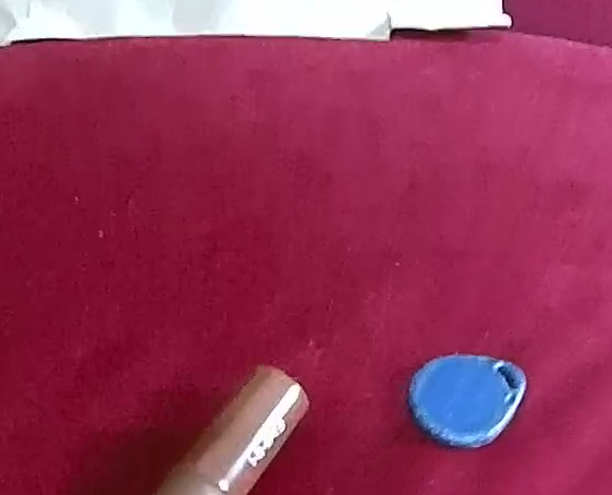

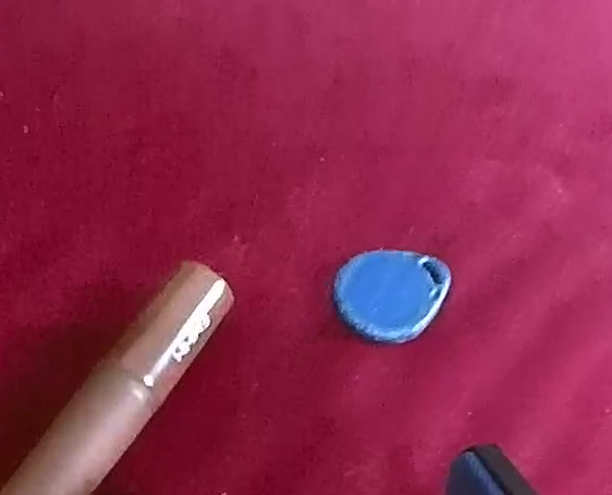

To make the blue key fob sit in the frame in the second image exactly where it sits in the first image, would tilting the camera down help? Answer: No
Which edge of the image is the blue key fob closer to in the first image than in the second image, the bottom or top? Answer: Bottom
